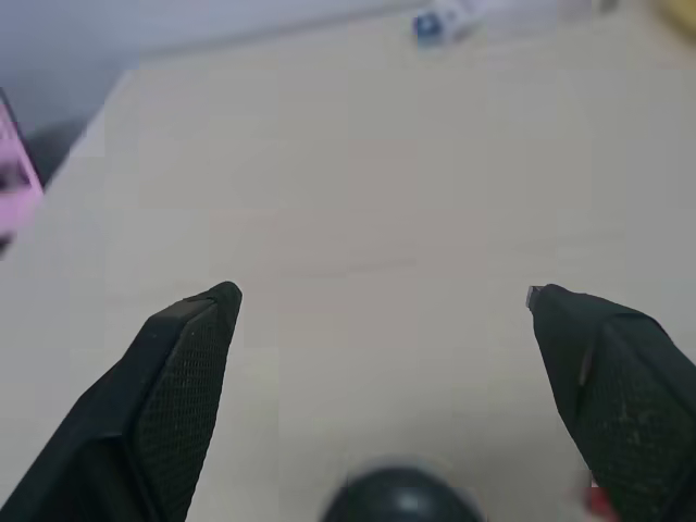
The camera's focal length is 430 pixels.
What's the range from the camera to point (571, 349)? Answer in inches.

3.1 inches

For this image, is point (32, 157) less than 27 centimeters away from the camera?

No

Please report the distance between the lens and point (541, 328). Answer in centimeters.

9.3 centimeters

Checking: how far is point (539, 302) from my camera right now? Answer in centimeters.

9.3 centimeters

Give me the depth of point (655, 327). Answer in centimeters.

7.0 centimeters

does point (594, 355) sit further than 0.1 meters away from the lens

No

